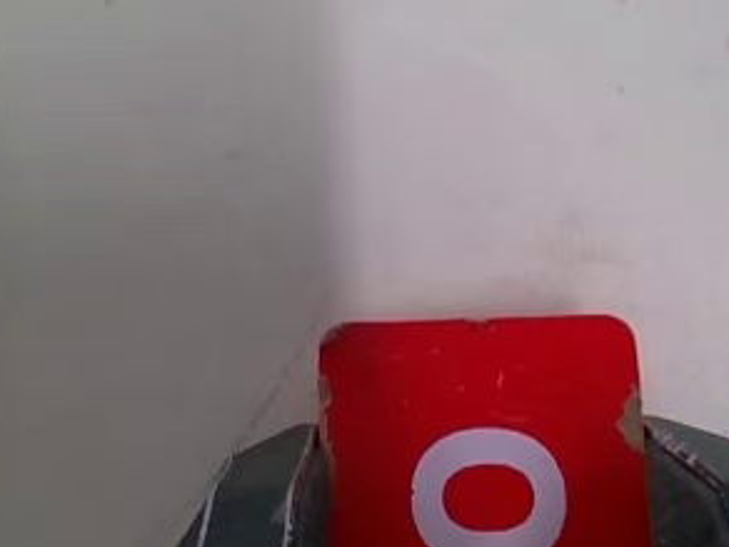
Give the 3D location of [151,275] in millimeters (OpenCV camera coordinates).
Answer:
(-24, 0, 113)

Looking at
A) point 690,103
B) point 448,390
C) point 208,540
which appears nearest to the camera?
point 208,540

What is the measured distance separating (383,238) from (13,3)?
54 mm

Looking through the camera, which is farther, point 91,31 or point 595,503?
point 91,31

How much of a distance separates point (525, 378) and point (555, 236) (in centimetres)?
2.6

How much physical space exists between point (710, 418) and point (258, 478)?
5.6 cm

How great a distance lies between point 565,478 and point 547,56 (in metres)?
0.055

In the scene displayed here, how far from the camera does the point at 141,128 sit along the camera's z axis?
4.68 inches

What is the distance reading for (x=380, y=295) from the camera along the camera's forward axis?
0.114 m

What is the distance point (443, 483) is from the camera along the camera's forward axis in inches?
3.62

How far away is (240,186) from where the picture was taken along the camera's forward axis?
117 mm

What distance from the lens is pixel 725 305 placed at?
0.113m

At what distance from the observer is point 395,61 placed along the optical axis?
0.403 ft

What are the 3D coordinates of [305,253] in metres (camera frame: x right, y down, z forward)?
(-0.007, -0.002, 0.115)

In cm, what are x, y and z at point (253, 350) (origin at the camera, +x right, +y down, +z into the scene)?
(-1.2, 0.9, 11.1)

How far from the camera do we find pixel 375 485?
0.302 ft

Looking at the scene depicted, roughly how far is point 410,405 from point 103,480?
0.035 meters

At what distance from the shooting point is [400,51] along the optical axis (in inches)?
4.85

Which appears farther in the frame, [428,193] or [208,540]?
[428,193]

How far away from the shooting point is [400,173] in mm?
118

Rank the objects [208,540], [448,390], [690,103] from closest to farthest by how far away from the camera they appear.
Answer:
[208,540], [448,390], [690,103]

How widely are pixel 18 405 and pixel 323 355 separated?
0.036 meters

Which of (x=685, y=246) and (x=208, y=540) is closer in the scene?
(x=208, y=540)
